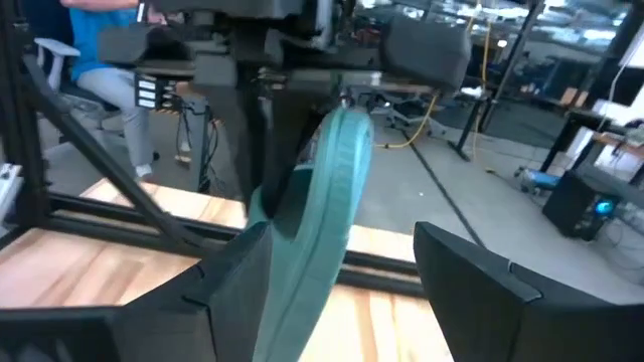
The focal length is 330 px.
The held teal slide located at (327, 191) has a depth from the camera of 0.4 feet.
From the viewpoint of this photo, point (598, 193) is 8.8 feet away.
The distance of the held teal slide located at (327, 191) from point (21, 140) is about 1.7 feet.
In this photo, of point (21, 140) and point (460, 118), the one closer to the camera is point (21, 140).
